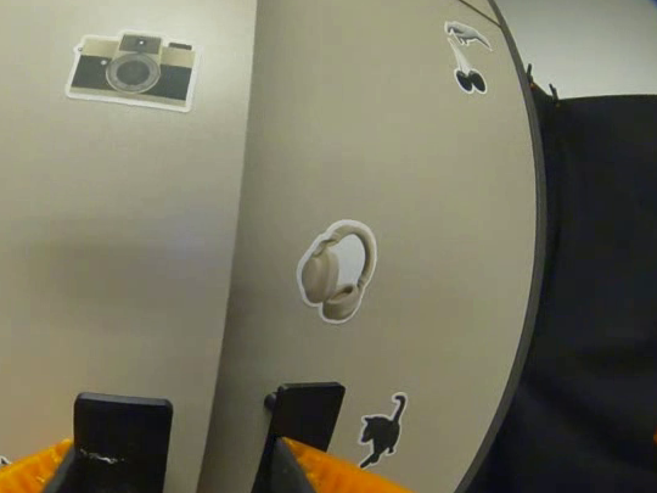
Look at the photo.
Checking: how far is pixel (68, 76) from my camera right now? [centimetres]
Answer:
10.4 cm.
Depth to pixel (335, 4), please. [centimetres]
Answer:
19.2 cm.
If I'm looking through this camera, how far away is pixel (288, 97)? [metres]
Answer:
0.171 m.
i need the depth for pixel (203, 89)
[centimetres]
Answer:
12.8 cm.
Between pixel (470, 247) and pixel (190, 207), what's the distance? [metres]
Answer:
0.172 m.
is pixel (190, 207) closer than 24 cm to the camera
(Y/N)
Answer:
Y.
